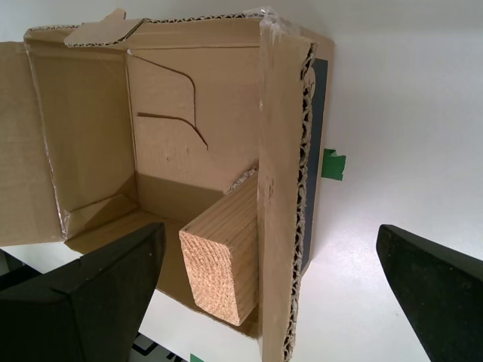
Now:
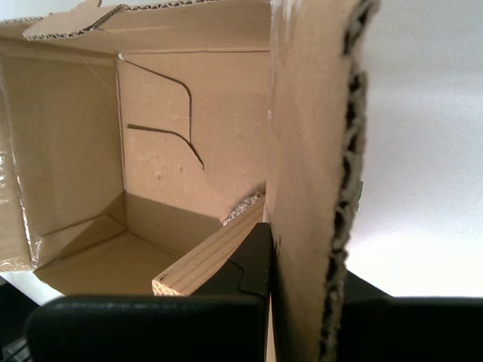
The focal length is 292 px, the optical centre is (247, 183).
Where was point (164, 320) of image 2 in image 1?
on the gripper
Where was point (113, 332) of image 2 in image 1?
on the gripper
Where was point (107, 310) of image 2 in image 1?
on the gripper
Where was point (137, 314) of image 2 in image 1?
on the gripper
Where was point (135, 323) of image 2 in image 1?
on the gripper
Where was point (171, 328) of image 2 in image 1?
on the gripper
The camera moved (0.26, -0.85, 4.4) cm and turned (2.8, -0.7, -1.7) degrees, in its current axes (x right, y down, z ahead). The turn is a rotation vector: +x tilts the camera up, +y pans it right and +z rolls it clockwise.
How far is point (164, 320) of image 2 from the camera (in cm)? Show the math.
In image 1: it moves with the camera, so can't triangulate
Estimated depth ≈ 3.4 cm
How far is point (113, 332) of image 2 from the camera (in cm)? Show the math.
In image 1: it moves with the camera, so can't triangulate
Estimated depth ≈ 3.4 cm
